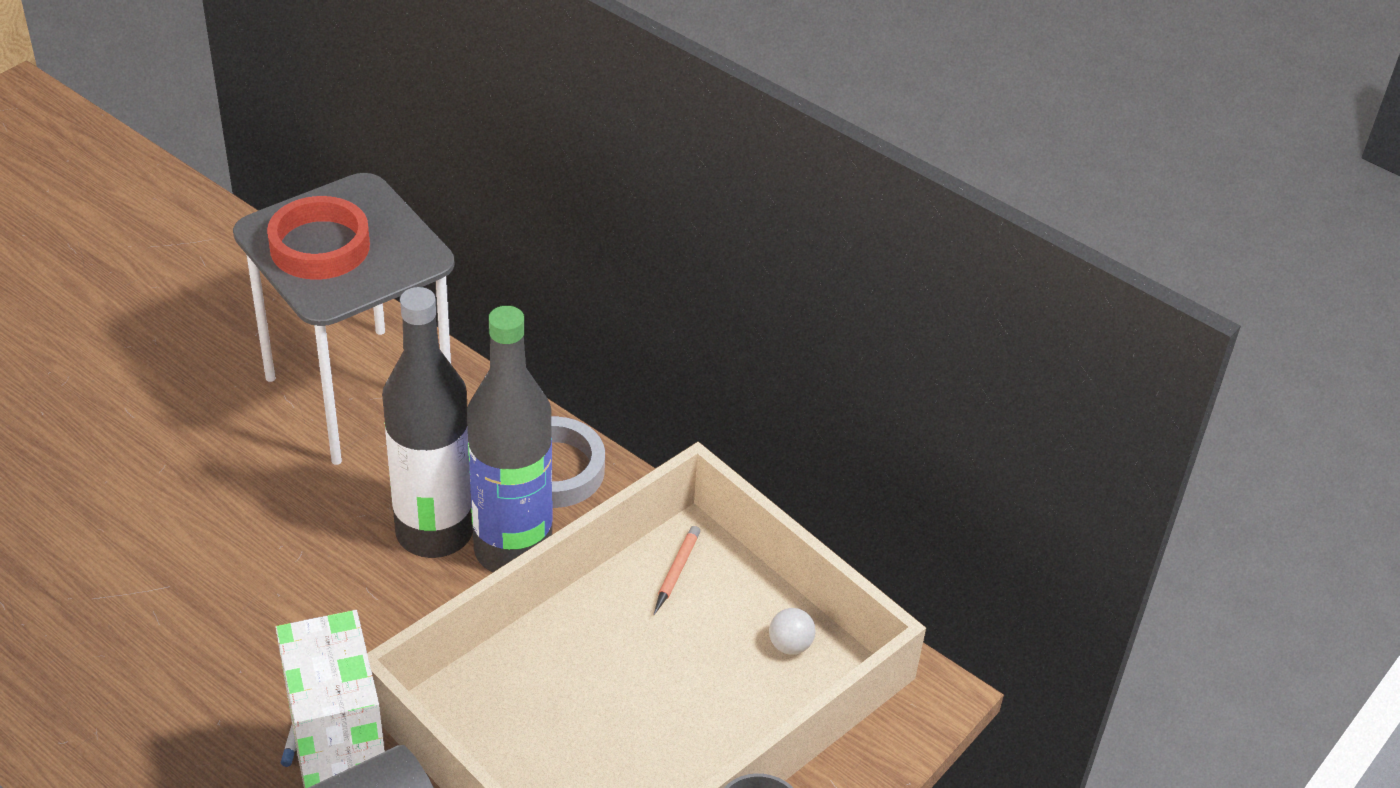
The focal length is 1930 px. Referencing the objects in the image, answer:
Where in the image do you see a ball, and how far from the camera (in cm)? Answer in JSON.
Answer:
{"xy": [792, 631], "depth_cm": 176.1}

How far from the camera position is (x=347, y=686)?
1529 mm

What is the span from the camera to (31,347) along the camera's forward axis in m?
2.03

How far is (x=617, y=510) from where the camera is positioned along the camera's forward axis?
1819 mm

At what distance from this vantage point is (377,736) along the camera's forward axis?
60.95 inches

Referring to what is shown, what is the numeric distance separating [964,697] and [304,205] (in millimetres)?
779

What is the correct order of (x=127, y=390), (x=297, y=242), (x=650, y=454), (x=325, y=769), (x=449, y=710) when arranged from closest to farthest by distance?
(x=325, y=769) < (x=449, y=710) < (x=297, y=242) < (x=127, y=390) < (x=650, y=454)

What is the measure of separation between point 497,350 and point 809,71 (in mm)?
2173

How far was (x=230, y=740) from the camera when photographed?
5.567ft

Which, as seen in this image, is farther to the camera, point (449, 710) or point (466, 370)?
point (466, 370)

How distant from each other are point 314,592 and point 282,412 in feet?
0.80

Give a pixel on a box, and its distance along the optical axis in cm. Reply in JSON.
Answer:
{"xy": [330, 695], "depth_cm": 152.2}

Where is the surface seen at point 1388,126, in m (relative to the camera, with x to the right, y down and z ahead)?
(1.259, -0.489, 3.537)

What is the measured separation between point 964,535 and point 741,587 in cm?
39.7

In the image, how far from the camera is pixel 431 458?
1756mm

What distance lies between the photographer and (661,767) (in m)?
1.70

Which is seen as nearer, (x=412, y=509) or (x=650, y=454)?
(x=412, y=509)

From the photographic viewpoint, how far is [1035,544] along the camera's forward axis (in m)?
2.08

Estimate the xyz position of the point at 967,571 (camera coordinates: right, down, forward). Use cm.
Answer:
(30.1, 20.0, 217.8)
